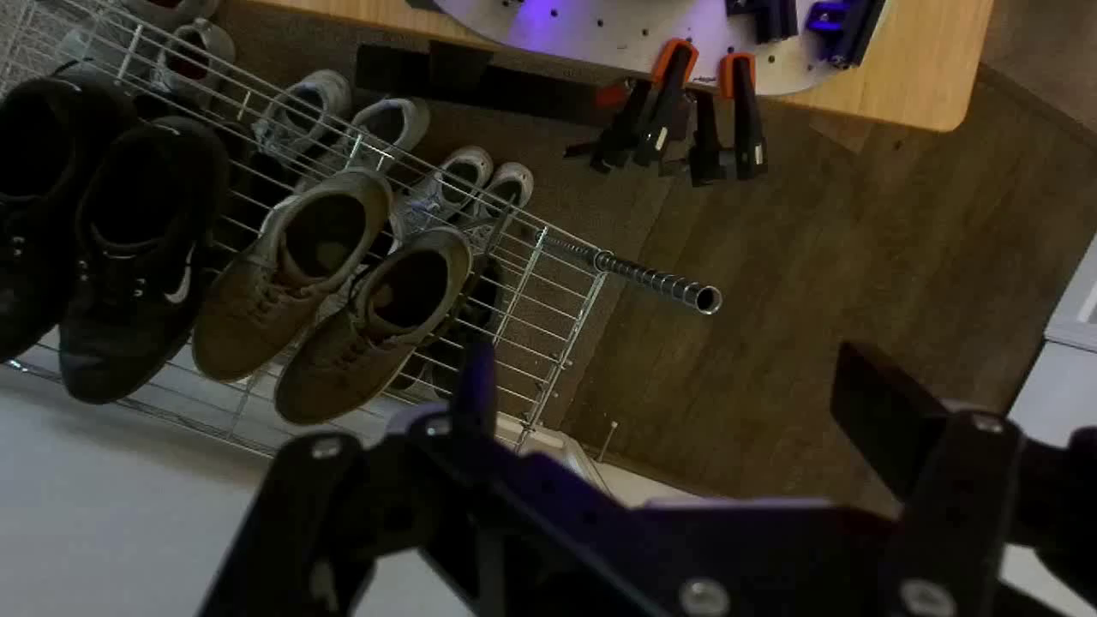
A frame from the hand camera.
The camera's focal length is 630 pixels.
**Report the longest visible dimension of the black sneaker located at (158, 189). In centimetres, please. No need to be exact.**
30 cm

